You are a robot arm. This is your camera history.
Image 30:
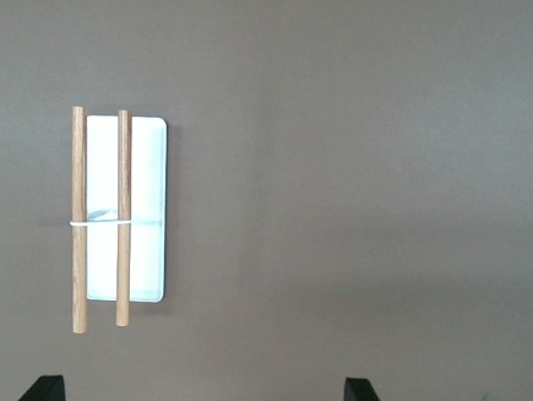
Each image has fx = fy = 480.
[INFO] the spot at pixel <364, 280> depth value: 63.9 centimetres
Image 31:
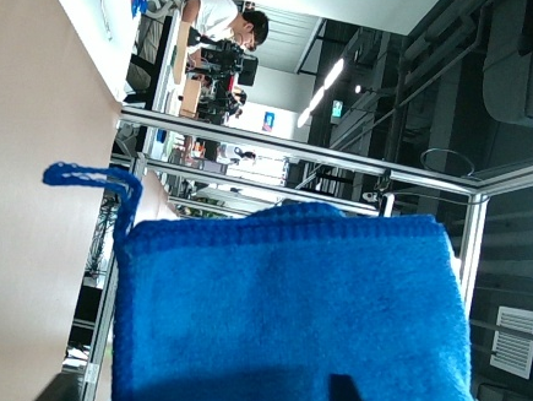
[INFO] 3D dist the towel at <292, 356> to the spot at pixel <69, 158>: 95.4 centimetres
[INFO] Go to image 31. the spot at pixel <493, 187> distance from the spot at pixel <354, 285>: 127.0 centimetres
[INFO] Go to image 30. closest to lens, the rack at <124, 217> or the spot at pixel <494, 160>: The rack at <124, 217>
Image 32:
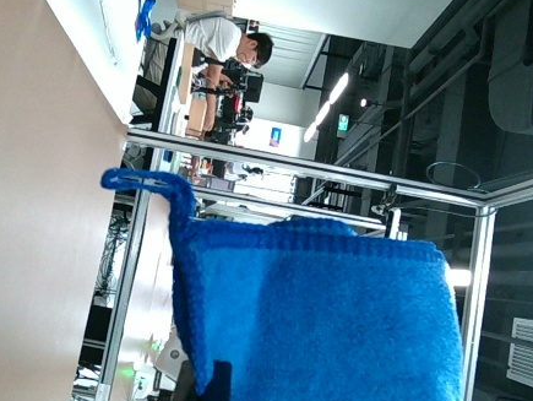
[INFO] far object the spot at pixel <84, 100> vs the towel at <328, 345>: The spot at pixel <84, 100>
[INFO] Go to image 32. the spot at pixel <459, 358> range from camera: 18.3 centimetres
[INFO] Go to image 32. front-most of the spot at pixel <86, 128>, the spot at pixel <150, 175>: The spot at pixel <150, 175>
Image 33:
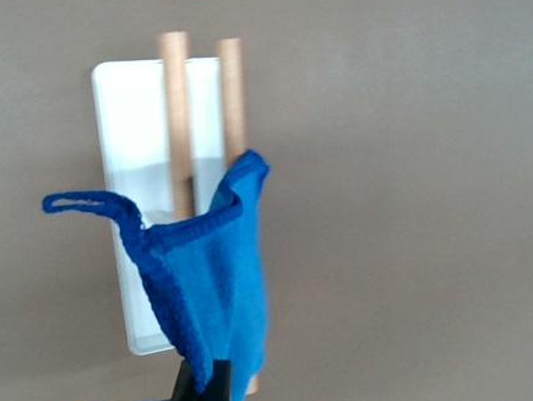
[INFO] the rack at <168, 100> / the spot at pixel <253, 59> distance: 8.7 centimetres
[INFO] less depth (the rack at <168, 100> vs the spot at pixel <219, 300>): The spot at pixel <219, 300>
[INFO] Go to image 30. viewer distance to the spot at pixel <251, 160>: 62.0 centimetres
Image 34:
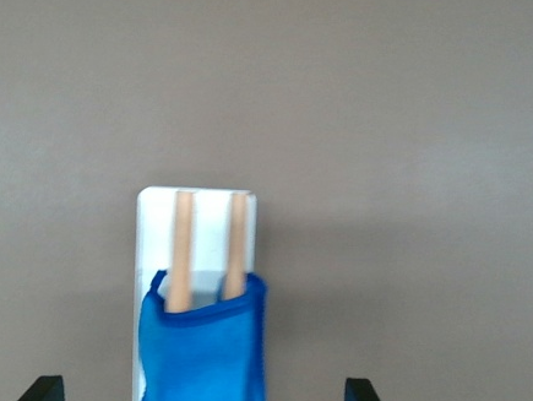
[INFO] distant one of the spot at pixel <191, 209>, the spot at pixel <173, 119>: The spot at pixel <173, 119>
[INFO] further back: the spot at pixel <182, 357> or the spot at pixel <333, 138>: The spot at pixel <333, 138>
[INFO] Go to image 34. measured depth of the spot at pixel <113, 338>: 43.0 centimetres
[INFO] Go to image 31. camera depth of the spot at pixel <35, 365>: 98.5 centimetres
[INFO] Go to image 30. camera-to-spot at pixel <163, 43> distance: 60.4 centimetres
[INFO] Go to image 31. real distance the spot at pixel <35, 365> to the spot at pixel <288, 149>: 83.3 centimetres
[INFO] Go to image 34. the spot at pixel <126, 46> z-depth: 43.4 centimetres
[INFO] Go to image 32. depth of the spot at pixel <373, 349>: 17.4 centimetres
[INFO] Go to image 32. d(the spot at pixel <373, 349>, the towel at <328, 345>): 1.7 centimetres
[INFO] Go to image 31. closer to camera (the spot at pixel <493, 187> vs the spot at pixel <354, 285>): The spot at pixel <354, 285>
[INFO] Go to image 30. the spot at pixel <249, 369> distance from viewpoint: 63.7 centimetres
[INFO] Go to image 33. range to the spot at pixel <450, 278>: 52.4 centimetres
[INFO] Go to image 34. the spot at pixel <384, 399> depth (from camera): 48.5 centimetres
